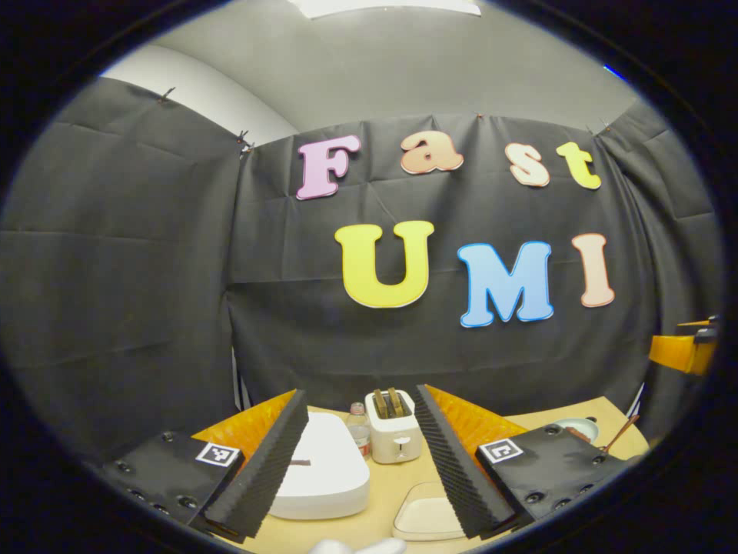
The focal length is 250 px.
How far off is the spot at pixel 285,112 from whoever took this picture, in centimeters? Its depth is about 206.1 centimeters.
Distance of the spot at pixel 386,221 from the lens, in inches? 35.5 inches, roughly.
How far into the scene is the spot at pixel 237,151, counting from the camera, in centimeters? Roughly 104.9 centimeters from the viewpoint.
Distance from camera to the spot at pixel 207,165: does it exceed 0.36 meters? Yes
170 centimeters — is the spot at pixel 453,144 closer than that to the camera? Yes
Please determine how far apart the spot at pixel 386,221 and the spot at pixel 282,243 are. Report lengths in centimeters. I'd say 43.9 centimeters.
